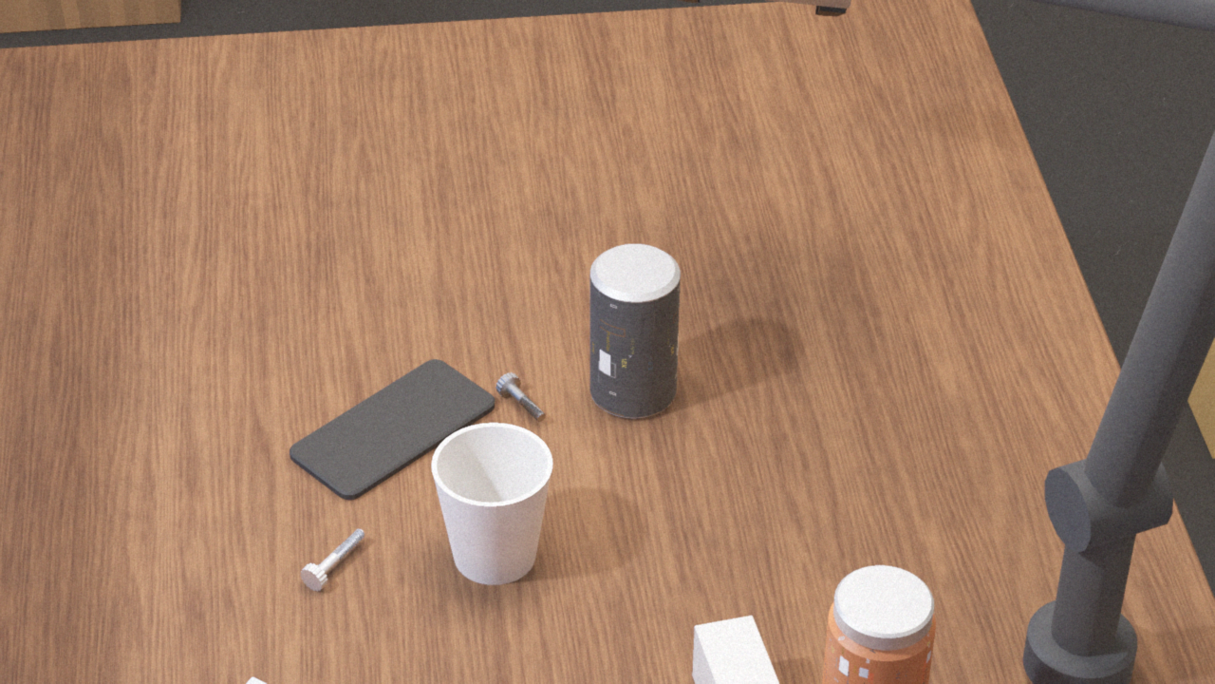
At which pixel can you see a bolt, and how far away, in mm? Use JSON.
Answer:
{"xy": [513, 389], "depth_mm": 1952}

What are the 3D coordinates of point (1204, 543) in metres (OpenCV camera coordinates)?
(0.677, 0.229, 2.929)

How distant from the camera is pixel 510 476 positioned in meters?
1.829

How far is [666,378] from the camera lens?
6.333 feet

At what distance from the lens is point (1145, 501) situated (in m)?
1.631

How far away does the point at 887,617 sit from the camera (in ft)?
5.262

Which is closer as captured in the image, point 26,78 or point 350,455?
point 350,455

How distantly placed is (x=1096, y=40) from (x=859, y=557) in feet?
6.625

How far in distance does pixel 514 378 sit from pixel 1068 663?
1.587 feet

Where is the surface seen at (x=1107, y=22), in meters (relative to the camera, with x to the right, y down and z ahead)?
(0.723, -0.462, 3.735)

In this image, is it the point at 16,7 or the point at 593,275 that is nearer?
the point at 593,275

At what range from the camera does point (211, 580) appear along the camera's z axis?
5.959ft

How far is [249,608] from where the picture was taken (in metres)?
1.797

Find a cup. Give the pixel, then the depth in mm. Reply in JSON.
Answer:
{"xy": [493, 477], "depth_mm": 1832}

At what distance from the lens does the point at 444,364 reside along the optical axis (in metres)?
1.981

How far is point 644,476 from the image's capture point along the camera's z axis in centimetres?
190.0

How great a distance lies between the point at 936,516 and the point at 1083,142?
68.44 inches

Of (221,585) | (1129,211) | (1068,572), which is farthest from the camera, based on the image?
(1129,211)

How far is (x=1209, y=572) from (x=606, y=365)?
3.979 feet
